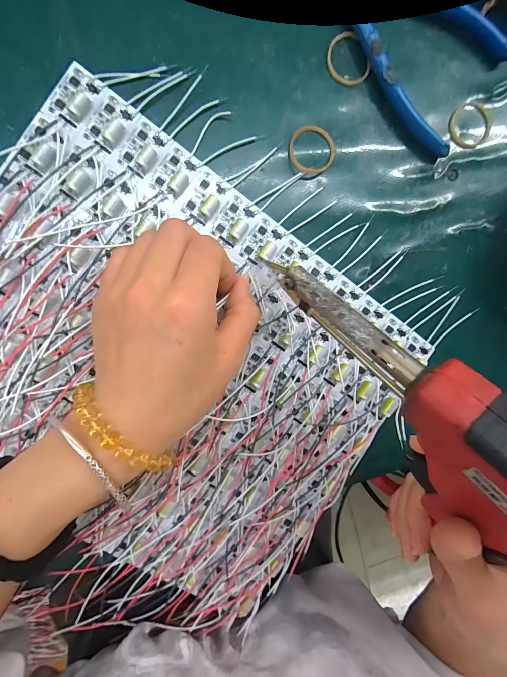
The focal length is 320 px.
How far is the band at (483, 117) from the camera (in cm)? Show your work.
Edges: (470, 102), (470, 149)
Actual span: about 3.3 cm
Span in pixels = 149 - 102 = 47 px
Distance = focal length * actual span / span in pixels = 320 * 3.3 / 47 = 22.5 cm
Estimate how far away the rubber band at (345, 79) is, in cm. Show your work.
Edges: (335, 35), (360, 84)
Actual span: about 3.5 cm
Span in pixels = sqrt((360 - 335)^2 + (84 - 35)^2) = 55 px
Distance = focal length * actual span / span in pixels = 320 * 3.5 / 55 = 20.4 cm
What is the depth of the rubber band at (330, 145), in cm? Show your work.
Edges: (311, 125), (311, 177)
Actual span: about 3.4 cm
Span in pixels = 177 - 125 = 52 px
Distance = focal length * actual span / span in pixels = 320 * 3.4 / 52 = 20.9 cm
